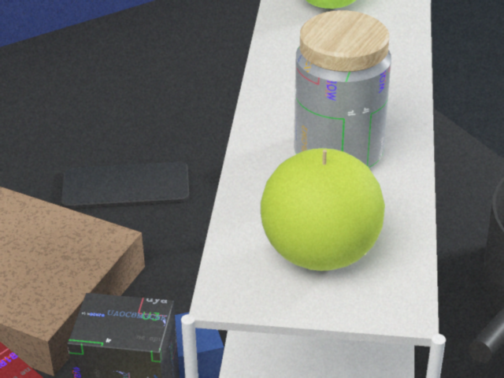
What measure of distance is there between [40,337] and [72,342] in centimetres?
18.5

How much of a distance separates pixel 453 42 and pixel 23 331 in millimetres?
2162

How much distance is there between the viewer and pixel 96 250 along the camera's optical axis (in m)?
1.187

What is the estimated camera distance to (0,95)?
60.15 inches

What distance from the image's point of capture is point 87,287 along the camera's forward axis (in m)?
1.141

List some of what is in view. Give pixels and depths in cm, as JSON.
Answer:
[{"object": "jar", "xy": [342, 85], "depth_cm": 73.9}]

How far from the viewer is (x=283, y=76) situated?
90.2 centimetres

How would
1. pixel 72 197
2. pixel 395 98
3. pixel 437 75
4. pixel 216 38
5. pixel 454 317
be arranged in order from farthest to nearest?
pixel 437 75
pixel 216 38
pixel 72 197
pixel 454 317
pixel 395 98

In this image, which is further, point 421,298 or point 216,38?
point 216,38

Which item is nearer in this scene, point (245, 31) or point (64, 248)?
point (64, 248)

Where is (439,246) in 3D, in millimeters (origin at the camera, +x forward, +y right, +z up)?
(1268, 222, -68)

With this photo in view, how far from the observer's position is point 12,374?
0.865 metres

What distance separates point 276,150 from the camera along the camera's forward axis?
82.1 centimetres

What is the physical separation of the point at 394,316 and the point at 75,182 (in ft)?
2.459

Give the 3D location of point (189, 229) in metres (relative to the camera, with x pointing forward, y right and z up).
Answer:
(1.295, -0.076, -0.049)

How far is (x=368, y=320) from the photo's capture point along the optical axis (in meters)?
0.678

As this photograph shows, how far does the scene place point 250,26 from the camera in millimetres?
1675

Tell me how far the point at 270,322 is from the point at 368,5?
0.419 metres
